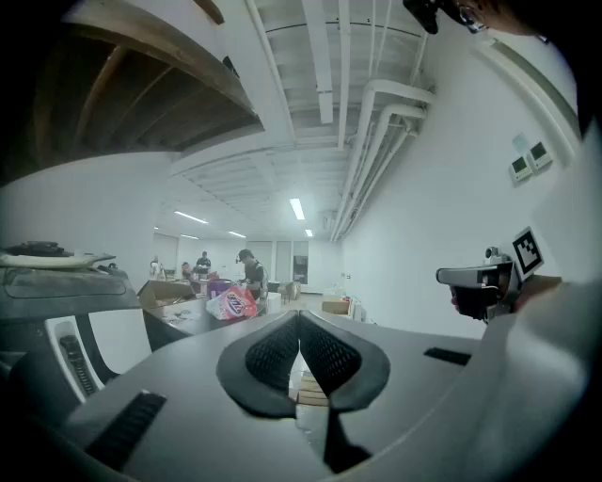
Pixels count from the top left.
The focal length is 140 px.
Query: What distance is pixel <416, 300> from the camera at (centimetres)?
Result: 96.7 centimetres.
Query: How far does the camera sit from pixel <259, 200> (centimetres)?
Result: 318.2 centimetres.
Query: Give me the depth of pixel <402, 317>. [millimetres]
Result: 1146 millimetres.
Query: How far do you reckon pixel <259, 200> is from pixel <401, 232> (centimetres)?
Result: 286.4 centimetres.
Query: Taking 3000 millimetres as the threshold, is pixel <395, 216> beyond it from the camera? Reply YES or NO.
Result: NO.
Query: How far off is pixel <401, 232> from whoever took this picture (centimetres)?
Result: 130.5 centimetres.
